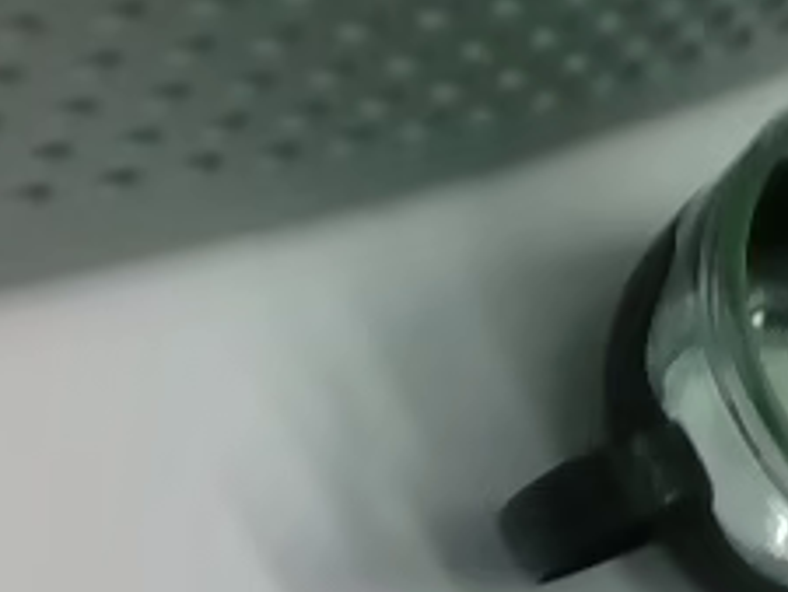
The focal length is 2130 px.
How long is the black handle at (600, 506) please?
3 centimetres

